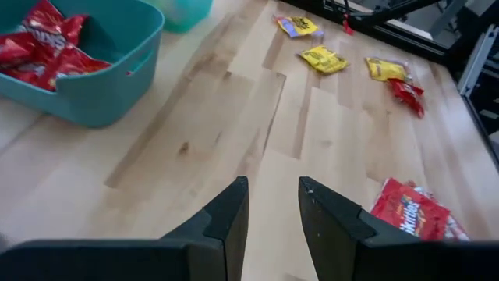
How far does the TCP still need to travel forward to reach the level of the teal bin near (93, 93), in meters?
Approximately 0.116 meters.
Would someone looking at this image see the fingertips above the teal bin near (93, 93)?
No.
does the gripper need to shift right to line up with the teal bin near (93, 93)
no
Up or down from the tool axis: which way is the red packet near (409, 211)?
Shift down.
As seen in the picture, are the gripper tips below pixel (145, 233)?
No.
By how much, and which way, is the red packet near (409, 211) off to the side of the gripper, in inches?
Approximately 6.7 inches right.
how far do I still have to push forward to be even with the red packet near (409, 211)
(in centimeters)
It's 14.5 centimeters.
